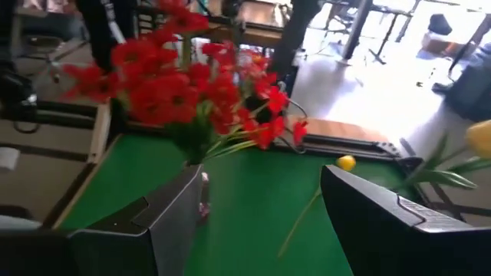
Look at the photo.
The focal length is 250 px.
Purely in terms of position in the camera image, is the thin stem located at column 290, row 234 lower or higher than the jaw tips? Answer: Lower.
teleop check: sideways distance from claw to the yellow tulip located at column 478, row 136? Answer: 0.225 m right.
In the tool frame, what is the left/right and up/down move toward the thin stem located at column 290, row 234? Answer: 0.075 m right and 0.279 m down.
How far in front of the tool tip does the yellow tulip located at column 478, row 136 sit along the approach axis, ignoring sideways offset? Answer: 0.136 m.
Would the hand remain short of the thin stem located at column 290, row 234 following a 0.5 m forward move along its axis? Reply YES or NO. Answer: NO.
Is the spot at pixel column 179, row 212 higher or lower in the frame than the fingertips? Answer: Lower.
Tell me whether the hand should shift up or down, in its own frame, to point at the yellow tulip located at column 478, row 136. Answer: Down.
